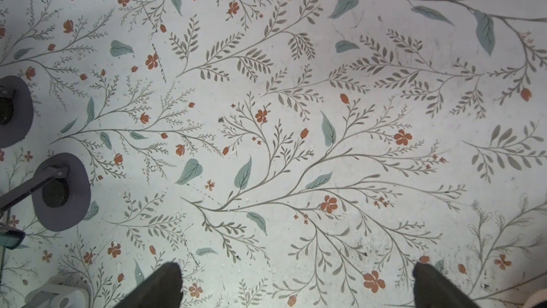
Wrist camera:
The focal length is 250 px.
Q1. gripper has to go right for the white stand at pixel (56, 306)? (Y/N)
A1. N.

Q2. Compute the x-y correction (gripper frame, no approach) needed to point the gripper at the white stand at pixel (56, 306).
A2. Left by 24.9 centimetres; down by 17.5 centimetres.

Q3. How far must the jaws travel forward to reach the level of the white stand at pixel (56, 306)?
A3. ~9.5 centimetres.

